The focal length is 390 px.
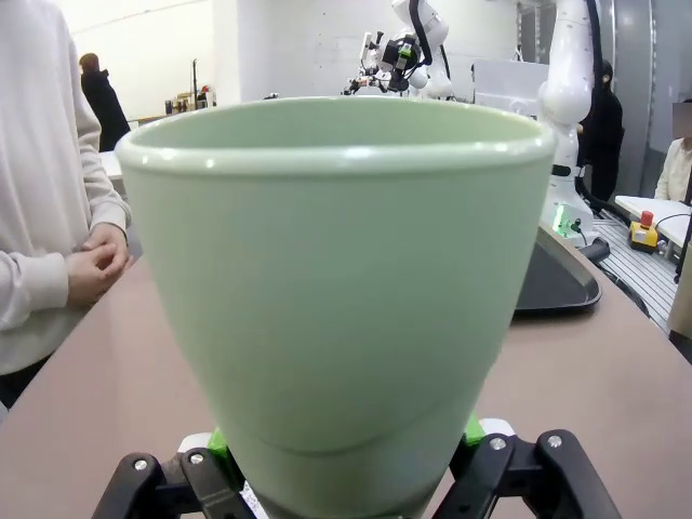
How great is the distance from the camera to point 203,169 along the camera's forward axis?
1.82 inches

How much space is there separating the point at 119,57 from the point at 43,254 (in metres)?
4.87

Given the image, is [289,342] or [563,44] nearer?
[289,342]

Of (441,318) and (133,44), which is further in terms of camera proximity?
(133,44)

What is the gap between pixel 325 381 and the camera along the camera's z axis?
0.200ft

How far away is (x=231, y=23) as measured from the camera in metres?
3.27

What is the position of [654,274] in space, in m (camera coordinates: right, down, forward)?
(0.730, 0.025, 0.710)

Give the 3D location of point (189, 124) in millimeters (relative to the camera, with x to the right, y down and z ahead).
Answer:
(-37, -33, 86)

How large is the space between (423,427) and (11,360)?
21.07 inches

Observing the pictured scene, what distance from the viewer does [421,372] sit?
0.06m

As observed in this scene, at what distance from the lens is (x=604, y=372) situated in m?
0.27

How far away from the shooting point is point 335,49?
14.867 ft

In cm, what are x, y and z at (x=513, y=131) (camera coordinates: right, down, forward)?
(3.8, -2.9, 7.8)

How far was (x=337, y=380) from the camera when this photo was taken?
61 mm

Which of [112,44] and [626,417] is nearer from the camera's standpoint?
[626,417]

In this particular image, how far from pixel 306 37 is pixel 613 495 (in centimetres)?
527.6

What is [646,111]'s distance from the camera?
2.58m

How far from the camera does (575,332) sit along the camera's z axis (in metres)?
0.32

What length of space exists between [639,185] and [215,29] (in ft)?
14.34

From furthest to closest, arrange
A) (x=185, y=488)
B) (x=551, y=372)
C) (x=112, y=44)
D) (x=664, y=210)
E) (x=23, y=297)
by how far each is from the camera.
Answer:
(x=112, y=44) → (x=664, y=210) → (x=23, y=297) → (x=551, y=372) → (x=185, y=488)

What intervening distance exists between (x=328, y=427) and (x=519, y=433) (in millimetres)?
213

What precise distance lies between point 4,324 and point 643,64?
4.21 m

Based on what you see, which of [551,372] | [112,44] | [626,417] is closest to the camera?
[626,417]
